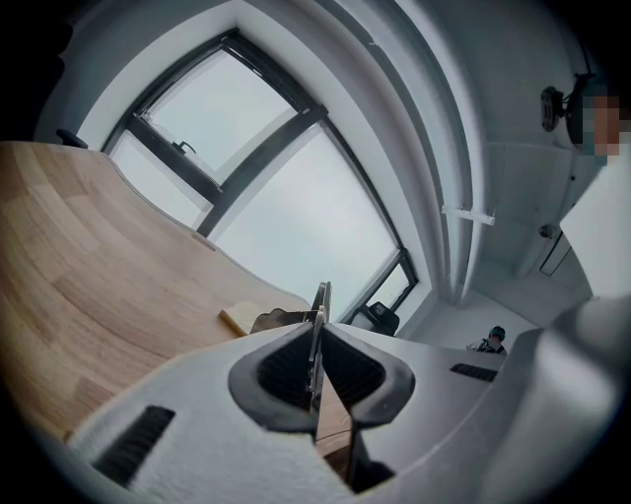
<question>What's the depth of the bread slice @ (x=240, y=318) in this frame in centimeters? Digits only.</question>
<answer>34.5</answer>
<question>I want to know how far the spot at pixel (x=296, y=201) is from the camera. I need it in centimeters. Digits only.</question>
<answer>104.5</answer>
<question>Quick one: depth of the spot at pixel (x=221, y=210) in centimeters? Digits only.</question>
<answer>77.1</answer>
<question>From where this photo was taken, how far away is the spot at pixel (x=268, y=207) in centimeters? Digits only.</question>
<answer>97.7</answer>
<question>From the camera, how far is the spot at pixel (x=289, y=215) in centimeters? Digits only.</question>
<answer>105.9</answer>
<question>Give me the range from the camera to the spot at pixel (x=278, y=177). I need it in centimeters. Digits only.</question>
<answer>93.5</answer>
